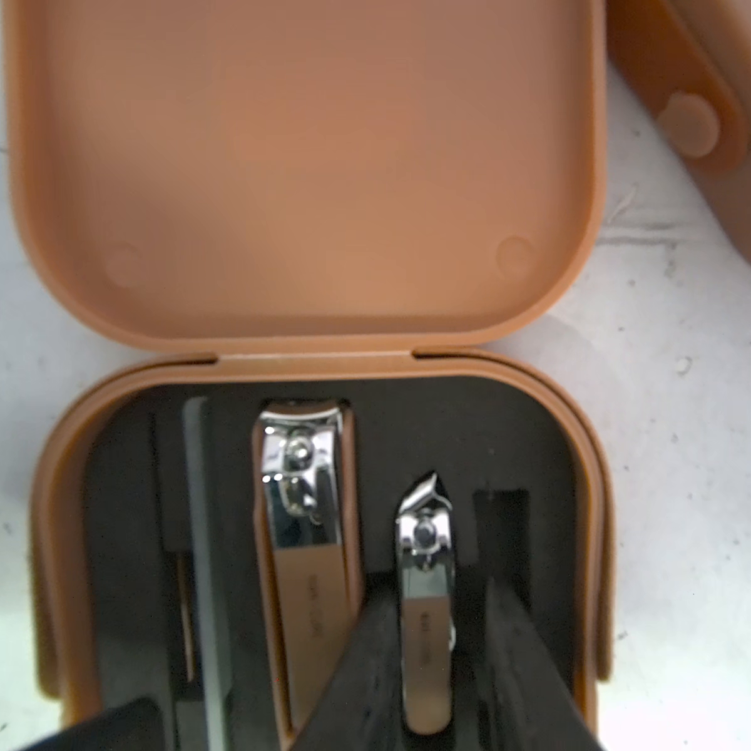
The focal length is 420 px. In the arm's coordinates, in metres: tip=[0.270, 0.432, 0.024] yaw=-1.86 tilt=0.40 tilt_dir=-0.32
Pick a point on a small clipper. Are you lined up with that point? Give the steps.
Small clipper: pixel (425, 611)
Spot straight below the gripper: (441, 608)
Offset right in the picture ~ -0.003 m
Offset up in the picture ~ 0.004 m
Picture right, in the arm's axes = (cos(yaw), sin(yaw)) = (cos(-1.86), sin(-1.86)) = (-0.285, -0.958)
Picture up, in the arm's axes = (-sin(yaw), cos(yaw)) = (0.958, -0.285)
Move = offset right * picture right + offset up * picture up = -0.003 * (-0.285, -0.958) + 0.004 * (0.958, -0.285) = (0.005, 0.002) m
Target = tip + move = (0.270, 0.432) + (0.005, 0.002) = (0.275, 0.434) m
Distance to move = sqrt(0.005**2 + 0.002**2) = 0.005 m
Lined up (within 0.02 m)? 0.005 < 0.02, so yes
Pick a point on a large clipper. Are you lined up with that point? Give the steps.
Large clipper: pixel (308, 539)
Spot straight below the gripper: (441, 608)
Offset right in the picture ~ -0.026 m
Offset up in the picture ~ 0.021 m
Picture right, in the arm's axes = (cos(yaw), sin(yaw)) = (cos(-1.86), sin(-1.86)) = (-0.285, -0.958)
Picture up, in the arm's axes = (-sin(yaw), cos(yaw)) = (0.958, -0.285)
Move = offset right * picture right + offset up * picture up = -0.026 * (-0.285, -0.958) + 0.021 * (0.958, -0.285) = (0.028, 0.019) m
Target = tip + move = (0.270, 0.432) + (0.028, 0.019) = (0.298, 0.451) m
Distance to move = sqrt(0.028**2 + 0.019**2) = 0.034 m
Lined up (within 0.02 m)? 0.034 >= 0.02, so no
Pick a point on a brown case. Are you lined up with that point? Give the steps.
Brown case: pixel (300, 163)
Spot straight below the gripper: (441, 608)
Offset right in the picture ~ -0.030 m
Offset up in the picture ~ 0.089 m
Picture right, in the arm's axes = (cos(yaw), sin(yaw)) = (cos(-1.86), sin(-1.86)) = (-0.285, -0.958)
Picture up, in the arm's axes = (-sin(yaw), cos(yaw)) = (0.958, -0.285)
Move = offset right * picture right + offset up * picture up = -0.030 * (-0.285, -0.958) + 0.089 * (0.958, -0.285) = (0.094, 0.003) m
Target = tip + move = (0.270, 0.432) + (0.094, 0.003) = (0.364, 0.435) m
Distance to move = sqrt(0.094**2 + 0.003**2) = 0.094 m
Lined up (within 0.02 m)? 0.094 >= 0.02, so no
